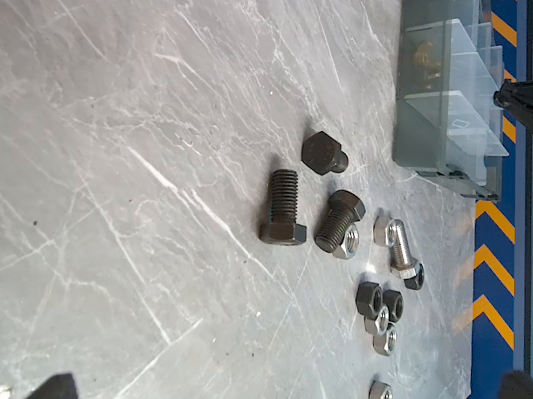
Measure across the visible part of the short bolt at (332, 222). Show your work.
True span ≈ 4.2 cm
Edge pixels: (316, 243), (355, 195)
Apparent span = sqrt((355 - 316)^2 + (243 - 195)^2) = 62 px
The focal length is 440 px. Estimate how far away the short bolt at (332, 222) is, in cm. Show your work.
Distance = focal length * true span / apparent span = 440 * 4.2 / 62 = 29.8 cm
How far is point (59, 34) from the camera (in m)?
0.158
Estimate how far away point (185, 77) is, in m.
0.207
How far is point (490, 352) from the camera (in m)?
0.743
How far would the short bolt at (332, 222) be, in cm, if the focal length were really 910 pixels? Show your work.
Distance = focal length * true span / apparent span = 910 * 4.2 / 62 = 61.6 cm
